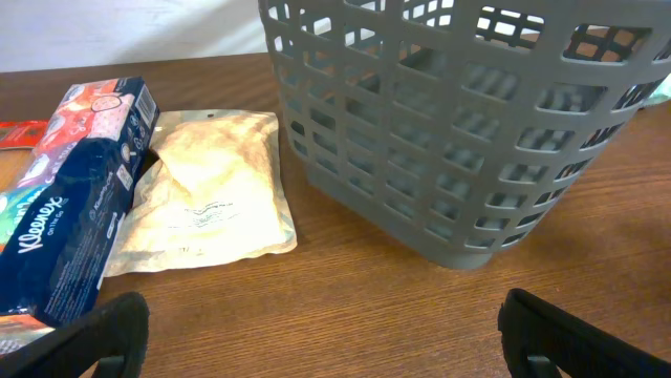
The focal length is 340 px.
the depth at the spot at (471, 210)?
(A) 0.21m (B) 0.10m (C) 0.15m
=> A
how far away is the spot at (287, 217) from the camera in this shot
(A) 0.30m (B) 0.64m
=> A
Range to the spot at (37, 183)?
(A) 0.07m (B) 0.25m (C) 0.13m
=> B
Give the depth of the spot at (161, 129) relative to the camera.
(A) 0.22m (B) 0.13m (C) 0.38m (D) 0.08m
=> C
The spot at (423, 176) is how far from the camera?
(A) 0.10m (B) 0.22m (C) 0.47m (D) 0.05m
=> B
